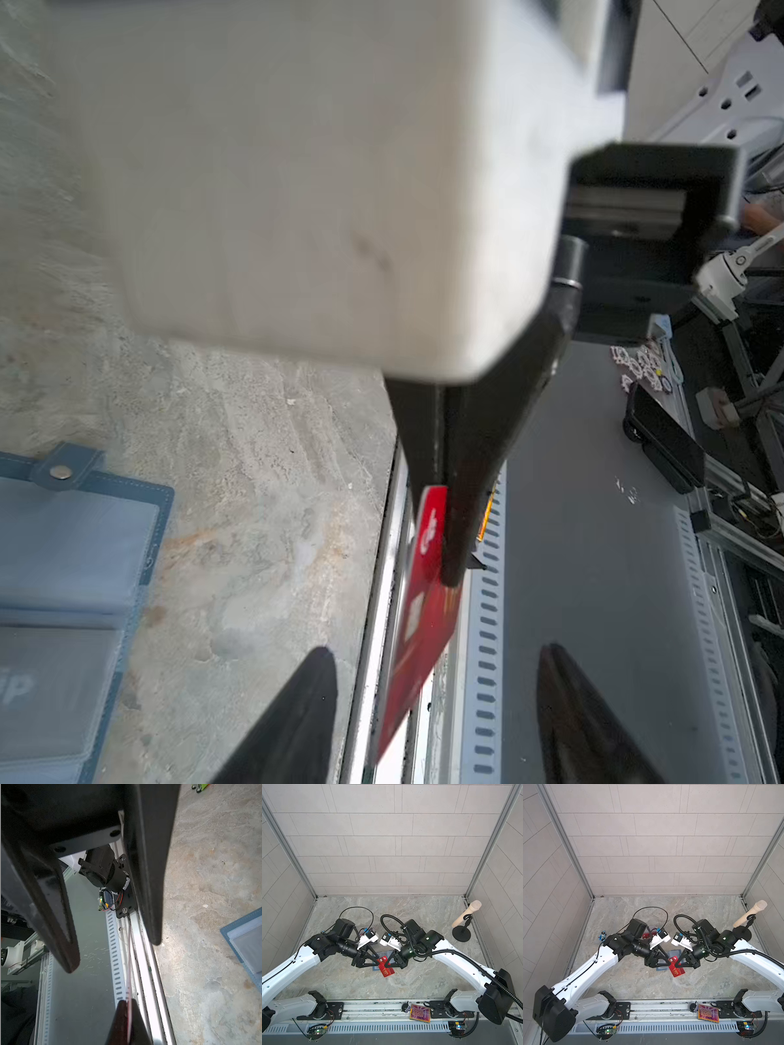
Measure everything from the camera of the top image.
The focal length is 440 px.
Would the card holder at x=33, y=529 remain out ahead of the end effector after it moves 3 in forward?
Yes.
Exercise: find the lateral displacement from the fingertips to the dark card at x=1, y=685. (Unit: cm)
About 20.5 cm to the left.
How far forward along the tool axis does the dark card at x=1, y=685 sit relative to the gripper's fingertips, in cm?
It's 7.4 cm.
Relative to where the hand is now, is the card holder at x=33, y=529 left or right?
I'd say left.
